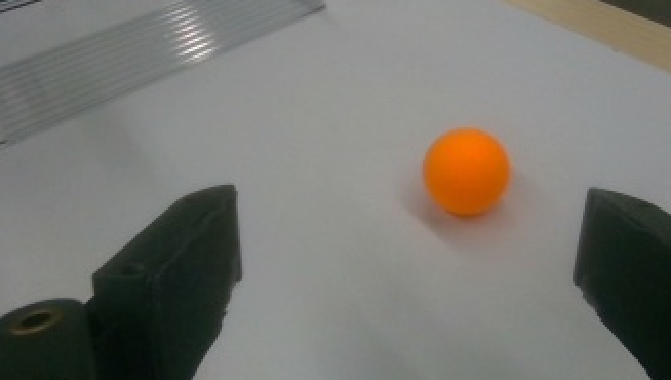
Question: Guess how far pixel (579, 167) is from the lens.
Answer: Approximately 231 millimeters.

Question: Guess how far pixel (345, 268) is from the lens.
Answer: Approximately 205 millimeters.

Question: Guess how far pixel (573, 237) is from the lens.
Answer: Approximately 204 millimeters.

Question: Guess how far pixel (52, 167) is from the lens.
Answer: Approximately 263 millimeters.

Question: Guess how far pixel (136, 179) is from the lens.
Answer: Approximately 252 millimeters.

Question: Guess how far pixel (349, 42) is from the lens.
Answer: Approximately 325 millimeters.

